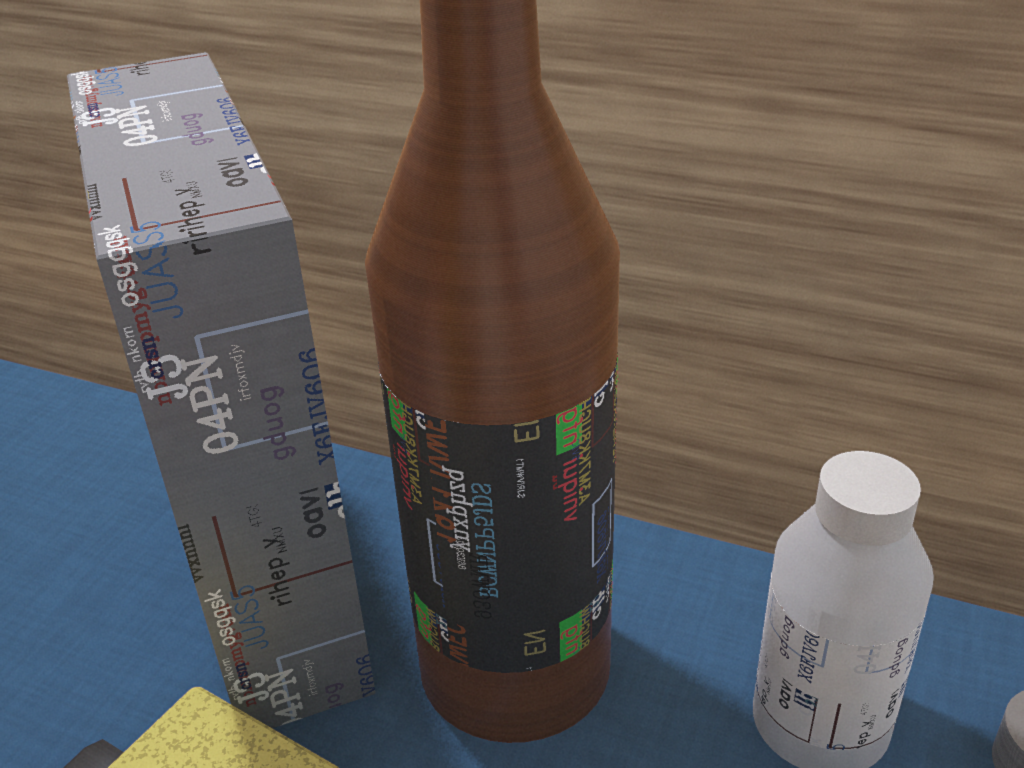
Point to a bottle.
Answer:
(843, 616)

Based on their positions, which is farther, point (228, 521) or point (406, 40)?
point (406, 40)

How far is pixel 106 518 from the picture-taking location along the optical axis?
1.665ft

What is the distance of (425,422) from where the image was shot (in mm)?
318

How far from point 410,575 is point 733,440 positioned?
0.924 feet

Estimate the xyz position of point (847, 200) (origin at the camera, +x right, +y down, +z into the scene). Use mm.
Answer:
(157, -86, 501)

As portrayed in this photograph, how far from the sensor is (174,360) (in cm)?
30.8

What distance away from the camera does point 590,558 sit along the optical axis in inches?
14.17

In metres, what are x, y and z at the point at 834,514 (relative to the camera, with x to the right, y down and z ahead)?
(0.100, 0.040, 0.331)

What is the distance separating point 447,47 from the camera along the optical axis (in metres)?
0.271

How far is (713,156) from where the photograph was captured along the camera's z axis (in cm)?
51.5

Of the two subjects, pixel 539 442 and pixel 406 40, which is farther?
pixel 406 40

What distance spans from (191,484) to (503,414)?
10.3 cm

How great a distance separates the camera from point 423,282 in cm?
29.2

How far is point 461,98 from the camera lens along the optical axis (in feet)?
0.908

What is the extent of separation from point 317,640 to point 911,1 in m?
0.349

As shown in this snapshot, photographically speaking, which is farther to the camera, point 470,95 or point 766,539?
point 766,539

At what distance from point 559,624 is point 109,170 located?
0.207m
